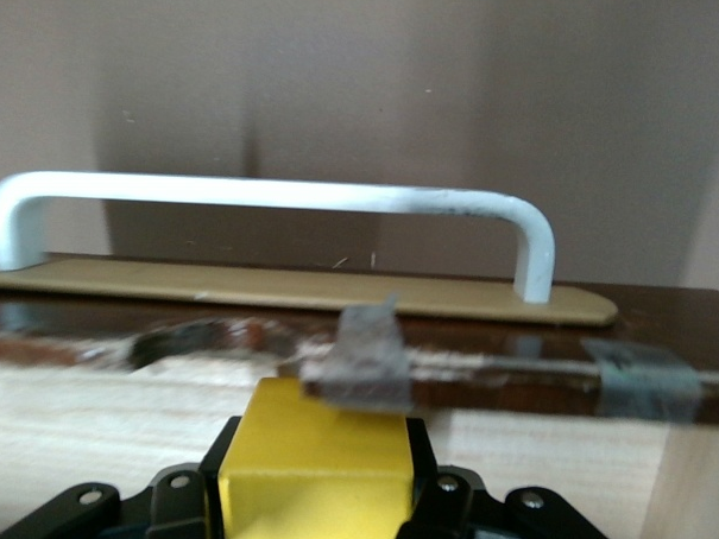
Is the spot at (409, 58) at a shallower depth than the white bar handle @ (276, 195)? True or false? False.
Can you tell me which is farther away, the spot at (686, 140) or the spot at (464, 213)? The spot at (686, 140).
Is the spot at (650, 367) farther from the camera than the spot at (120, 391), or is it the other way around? The spot at (120, 391).
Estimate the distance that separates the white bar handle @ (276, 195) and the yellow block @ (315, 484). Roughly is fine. 0.08 m.
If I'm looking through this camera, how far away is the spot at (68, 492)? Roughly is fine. 0.11 m.
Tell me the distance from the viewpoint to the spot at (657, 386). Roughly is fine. 0.09 m.
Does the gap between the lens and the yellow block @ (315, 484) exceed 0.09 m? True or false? True.
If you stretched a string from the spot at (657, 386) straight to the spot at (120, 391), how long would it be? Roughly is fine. 0.18 m.
